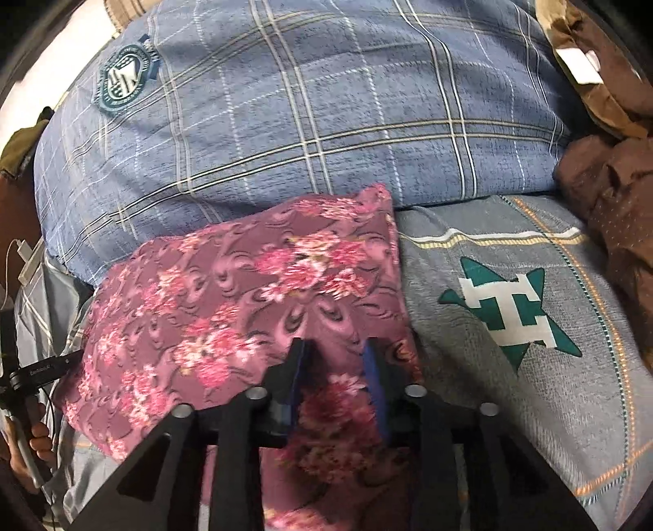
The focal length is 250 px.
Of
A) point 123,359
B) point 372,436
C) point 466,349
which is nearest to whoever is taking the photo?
point 372,436

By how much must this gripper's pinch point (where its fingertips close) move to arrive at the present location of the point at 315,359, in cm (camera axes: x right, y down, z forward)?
(-0.8, 0.4, -1.0)

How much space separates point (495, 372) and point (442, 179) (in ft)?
0.648

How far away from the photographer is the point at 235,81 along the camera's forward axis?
198mm

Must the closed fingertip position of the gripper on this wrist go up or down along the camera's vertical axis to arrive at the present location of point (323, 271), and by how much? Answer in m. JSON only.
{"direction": "up", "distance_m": 0.040}

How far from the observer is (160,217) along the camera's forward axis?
27.7 cm

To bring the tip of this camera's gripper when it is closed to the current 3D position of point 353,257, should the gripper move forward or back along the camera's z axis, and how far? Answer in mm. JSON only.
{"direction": "forward", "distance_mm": 32}

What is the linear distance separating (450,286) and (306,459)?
133mm

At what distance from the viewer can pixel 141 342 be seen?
16.5 centimetres

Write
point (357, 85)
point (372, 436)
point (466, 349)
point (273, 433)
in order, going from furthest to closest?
point (357, 85) → point (466, 349) → point (372, 436) → point (273, 433)

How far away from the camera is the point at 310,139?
0.225m

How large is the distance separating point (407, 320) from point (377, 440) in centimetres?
6.5

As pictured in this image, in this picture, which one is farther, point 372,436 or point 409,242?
point 409,242

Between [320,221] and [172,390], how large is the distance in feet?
0.534

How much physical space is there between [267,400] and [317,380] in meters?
0.043

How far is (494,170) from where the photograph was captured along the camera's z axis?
0.211m

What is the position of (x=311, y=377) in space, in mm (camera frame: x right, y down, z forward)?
(-9, 48, 114)

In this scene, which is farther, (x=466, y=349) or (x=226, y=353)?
(x=226, y=353)

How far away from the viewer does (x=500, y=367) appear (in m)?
0.100

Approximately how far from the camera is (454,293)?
145 mm

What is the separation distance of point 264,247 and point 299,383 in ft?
0.398

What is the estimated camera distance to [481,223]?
0.644ft

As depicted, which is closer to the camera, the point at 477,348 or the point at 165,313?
the point at 477,348

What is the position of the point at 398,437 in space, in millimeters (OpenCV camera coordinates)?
(20, 48, 63)

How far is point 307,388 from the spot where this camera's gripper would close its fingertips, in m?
0.027

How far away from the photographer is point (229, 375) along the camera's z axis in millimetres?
127

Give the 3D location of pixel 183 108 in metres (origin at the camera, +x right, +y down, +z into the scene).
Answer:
(-0.174, -0.200, 0.211)
